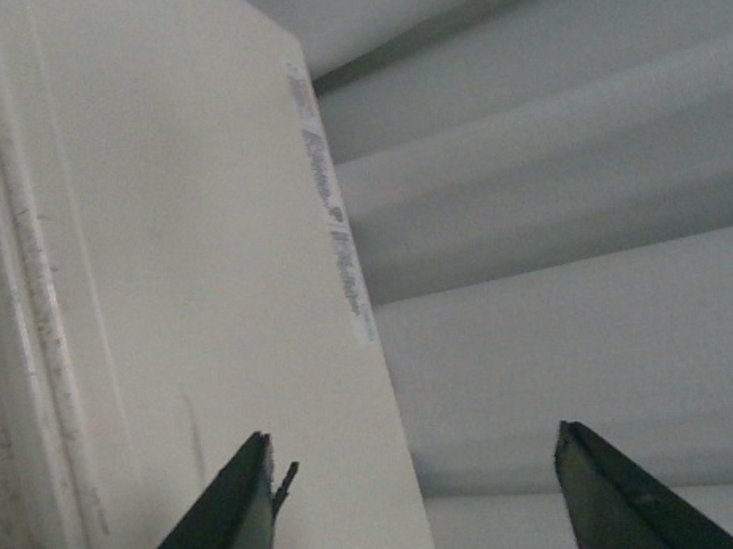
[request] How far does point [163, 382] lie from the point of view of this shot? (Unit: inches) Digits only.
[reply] 7
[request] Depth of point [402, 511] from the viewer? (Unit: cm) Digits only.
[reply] 30
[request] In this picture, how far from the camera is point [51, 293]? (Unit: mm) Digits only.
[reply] 143
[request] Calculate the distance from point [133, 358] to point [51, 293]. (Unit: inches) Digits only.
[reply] 1
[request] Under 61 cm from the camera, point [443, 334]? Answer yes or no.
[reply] yes
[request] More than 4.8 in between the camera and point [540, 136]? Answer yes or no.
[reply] yes
